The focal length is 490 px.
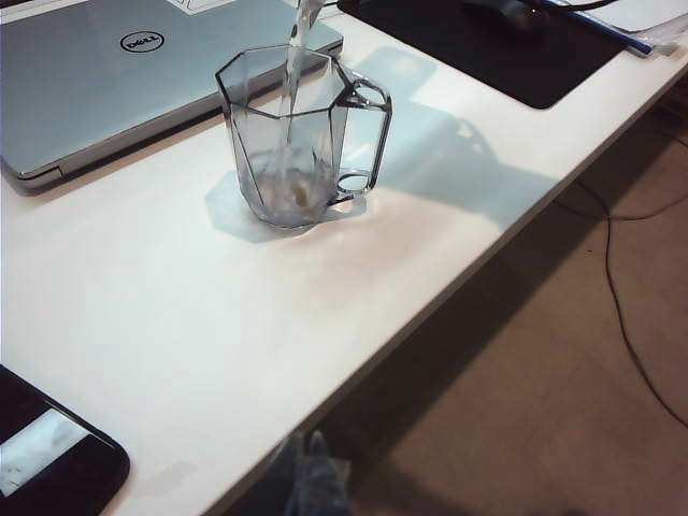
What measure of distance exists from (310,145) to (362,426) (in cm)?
87.5

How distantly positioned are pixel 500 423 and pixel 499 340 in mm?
211

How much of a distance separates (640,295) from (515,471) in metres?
0.648

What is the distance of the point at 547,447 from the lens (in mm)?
1059

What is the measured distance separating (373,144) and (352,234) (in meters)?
0.109

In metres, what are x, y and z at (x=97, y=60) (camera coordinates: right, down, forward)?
(-0.231, -0.179, 0.443)

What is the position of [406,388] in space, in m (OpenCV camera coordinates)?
(0.123, 0.296, 1.118)

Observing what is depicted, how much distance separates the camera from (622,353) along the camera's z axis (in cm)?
122.1

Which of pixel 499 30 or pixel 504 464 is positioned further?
pixel 504 464

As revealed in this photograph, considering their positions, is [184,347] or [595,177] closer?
[184,347]

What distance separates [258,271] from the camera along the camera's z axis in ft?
1.093

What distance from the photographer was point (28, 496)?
0.752 feet

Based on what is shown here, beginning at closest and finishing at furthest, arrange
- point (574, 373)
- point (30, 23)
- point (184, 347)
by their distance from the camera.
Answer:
point (184, 347), point (30, 23), point (574, 373)

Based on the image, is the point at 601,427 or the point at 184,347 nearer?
the point at 184,347

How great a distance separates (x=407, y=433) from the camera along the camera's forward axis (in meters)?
1.056

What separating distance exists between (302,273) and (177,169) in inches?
5.72

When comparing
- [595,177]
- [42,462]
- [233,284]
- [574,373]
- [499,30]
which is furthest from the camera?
[595,177]

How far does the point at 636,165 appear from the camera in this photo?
5.611ft

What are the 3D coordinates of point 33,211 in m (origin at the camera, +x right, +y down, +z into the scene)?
(-0.230, -0.035, 0.354)

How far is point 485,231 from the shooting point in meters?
0.370

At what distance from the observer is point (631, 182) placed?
165.1 centimetres

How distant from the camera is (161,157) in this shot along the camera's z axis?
399 millimetres

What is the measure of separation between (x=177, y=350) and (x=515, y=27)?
0.491 metres
